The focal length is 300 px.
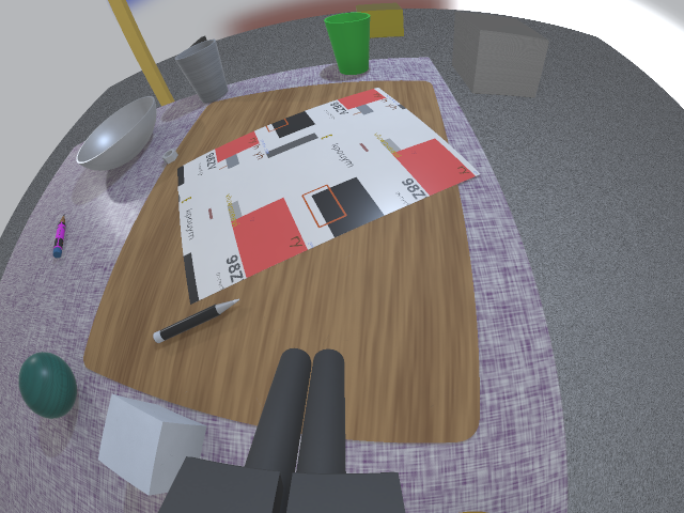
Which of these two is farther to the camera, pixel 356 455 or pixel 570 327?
pixel 570 327

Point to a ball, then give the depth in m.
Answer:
(47, 385), 0.155 m

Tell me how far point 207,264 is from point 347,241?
0.128 m

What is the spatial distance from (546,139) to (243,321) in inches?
77.22

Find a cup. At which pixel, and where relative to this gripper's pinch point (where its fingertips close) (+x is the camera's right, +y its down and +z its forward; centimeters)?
(350,41), offset (2.4, -35.4, 23.9)

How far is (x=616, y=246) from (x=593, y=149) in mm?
791

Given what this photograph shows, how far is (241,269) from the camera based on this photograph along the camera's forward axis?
0.807ft

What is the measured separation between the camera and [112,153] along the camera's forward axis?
0.330 m

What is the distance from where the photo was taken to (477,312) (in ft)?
0.662

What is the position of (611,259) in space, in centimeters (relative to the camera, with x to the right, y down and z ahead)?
(125.7, 1.2, 100.0)

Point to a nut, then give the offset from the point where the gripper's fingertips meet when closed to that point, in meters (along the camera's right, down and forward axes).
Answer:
[170, 156], offset (-0.222, -0.180, 0.231)

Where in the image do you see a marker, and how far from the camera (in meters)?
(59, 238), 0.310 meters

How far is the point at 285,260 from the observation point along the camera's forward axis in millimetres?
245

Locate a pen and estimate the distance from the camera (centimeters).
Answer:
(192, 321), 21.6 centimeters

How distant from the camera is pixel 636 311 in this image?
0.854 metres

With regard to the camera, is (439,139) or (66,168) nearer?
(439,139)

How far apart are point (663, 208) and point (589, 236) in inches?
33.47

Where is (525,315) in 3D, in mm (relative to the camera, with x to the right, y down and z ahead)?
(138, 45, 194)

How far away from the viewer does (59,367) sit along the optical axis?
0.176m

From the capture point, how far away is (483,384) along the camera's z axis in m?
0.175

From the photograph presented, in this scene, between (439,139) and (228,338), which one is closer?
(228,338)

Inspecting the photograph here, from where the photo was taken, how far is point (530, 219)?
1171 millimetres

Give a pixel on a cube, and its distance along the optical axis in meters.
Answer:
[148,442], 0.130 meters
